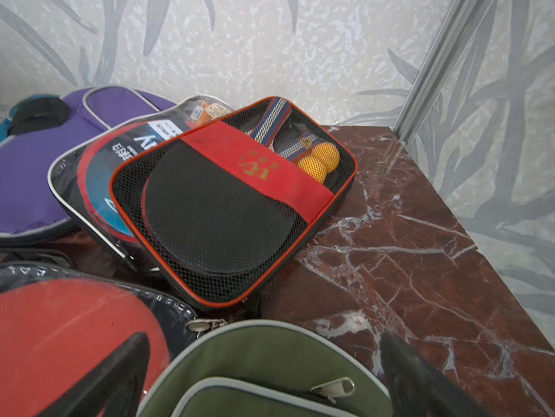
Question for the scene: gripper goes 50 cm ahead in its facing direction — is the black strap at pixel (41,113) still beyond it?
No.

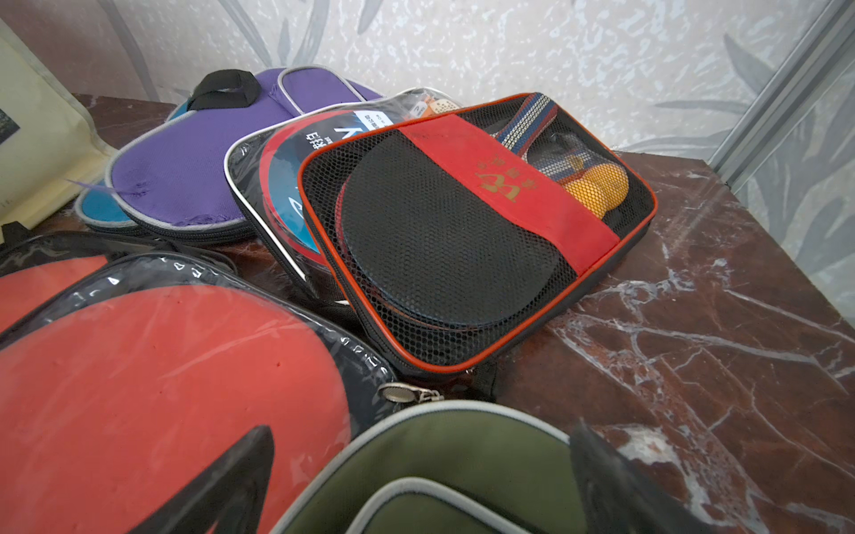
Question for the scene: gripper goes 10 cm ahead in its facing direction — is the black strap at pixel (230,87) still beyond it?
Yes.

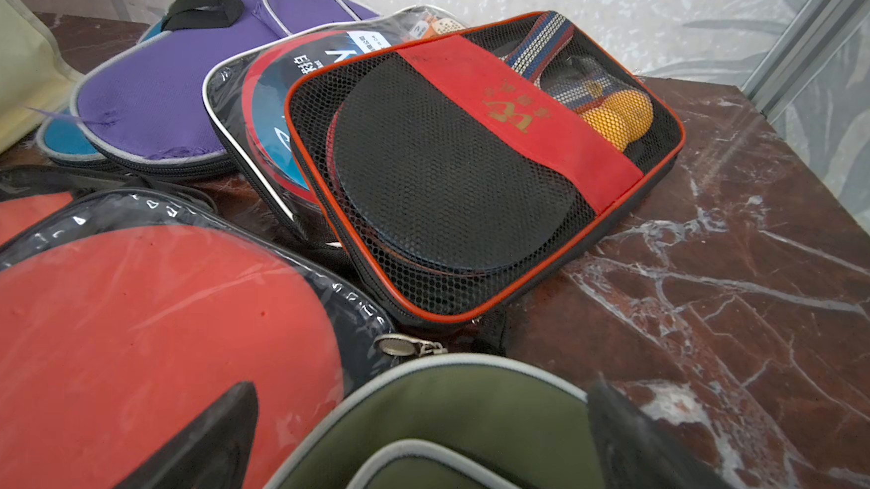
Question for the scene: gripper goes 10 cm ahead in its facing direction — is the black strap at pixel (209,5) still beyond it?
Yes.

